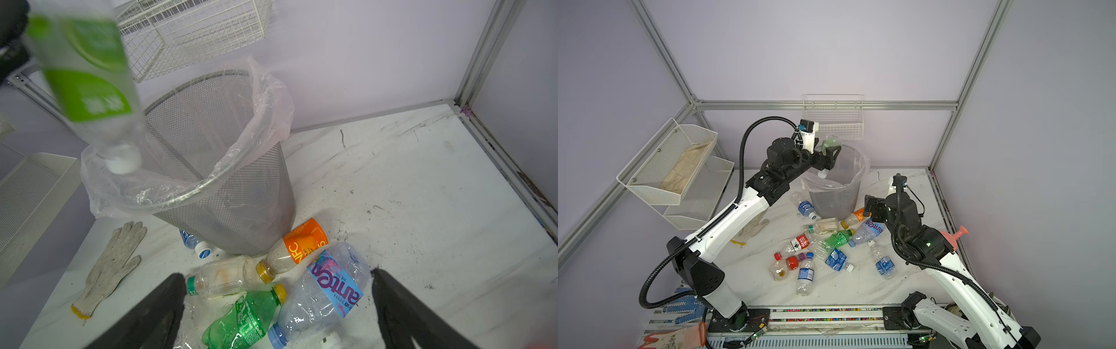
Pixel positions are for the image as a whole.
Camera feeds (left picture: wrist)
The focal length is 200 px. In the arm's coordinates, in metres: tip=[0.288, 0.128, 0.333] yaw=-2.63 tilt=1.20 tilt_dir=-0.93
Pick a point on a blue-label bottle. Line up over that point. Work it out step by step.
Blue-label bottle: at (334, 287)
Going straight down, the gripper lands at: (335, 328)
Offset right in the picture: about 0.013 m
Offset up in the picture: about 0.045 m
Picture right, in the arm's axes = (cos(yaw), sin(yaw)) = (cos(-2.63), sin(-2.63)) = (-0.872, -0.490)
Picture up, in the arm's axes = (-sin(yaw), cos(yaw)) = (0.490, -0.872)
Move = offset right * picture right + offset up * picture up = 0.013 * (-0.872, -0.490) + 0.045 * (0.490, -0.872) = (0.011, -0.046) m
Target = tip + move = (0.288, 0.128) + (0.011, -0.046) = (0.299, 0.082) m
Length of the move = sqrt(0.011^2 + (-0.046)^2) = 0.047 m
Lined up already (within 0.02 m)? 0.047 >= 0.02, so no
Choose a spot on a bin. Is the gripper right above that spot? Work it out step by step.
Bin: at (229, 193)
Going straight down, the gripper lands at: (335, 328)
Offset right in the picture: about -0.085 m
Offset up in the picture: about 0.116 m
Picture right, in the arm's axes = (cos(yaw), sin(yaw)) = (cos(-2.63), sin(-2.63)) = (-0.872, -0.490)
Picture up, in the arm's axes = (-sin(yaw), cos(yaw)) = (0.490, -0.872)
Move = offset right * picture right + offset up * picture up = -0.085 * (-0.872, -0.490) + 0.116 * (0.490, -0.872) = (0.131, -0.060) m
Target = tip + move = (0.288, 0.128) + (0.131, -0.060) = (0.419, 0.068) m
Length of the move = sqrt(0.131^2 + (-0.060)^2) = 0.144 m
Lined up (within 0.02 m)? 0.144 >= 0.02, so no
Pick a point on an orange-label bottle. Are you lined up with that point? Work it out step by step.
Orange-label bottle: at (304, 241)
Going straight down, the gripper lands at: (335, 328)
Offset right in the picture: about -0.027 m
Offset up in the picture: about 0.119 m
Picture right, in the arm's axes = (cos(yaw), sin(yaw)) = (cos(-2.63), sin(-2.63)) = (-0.872, -0.490)
Picture up, in the arm's axes = (-sin(yaw), cos(yaw)) = (0.490, -0.872)
Move = offset right * picture right + offset up * picture up = -0.027 * (-0.872, -0.490) + 0.119 * (0.490, -0.872) = (0.082, -0.091) m
Target = tip + move = (0.288, 0.128) + (0.082, -0.091) = (0.370, 0.037) m
Length of the move = sqrt(0.082^2 + (-0.091)^2) = 0.122 m
Lined up (within 0.02 m)? 0.122 >= 0.02, so no
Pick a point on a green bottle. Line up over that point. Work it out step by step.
Green bottle: at (244, 314)
Going straight down, the gripper lands at: (335, 328)
Offset right in the picture: about -0.143 m
Offset up in the picture: about 0.019 m
Picture right, in the arm's axes = (cos(yaw), sin(yaw)) = (cos(-2.63), sin(-2.63)) = (-0.872, -0.490)
Picture up, in the arm's axes = (-sin(yaw), cos(yaw)) = (0.490, -0.872)
Move = offset right * picture right + offset up * picture up = -0.143 * (-0.872, -0.490) + 0.019 * (0.490, -0.872) = (0.134, 0.054) m
Target = tip + move = (0.288, 0.128) + (0.134, 0.054) = (0.422, 0.182) m
Length of the move = sqrt(0.134^2 + 0.054^2) = 0.144 m
Lined up already (within 0.02 m)? 0.144 >= 0.02, so no
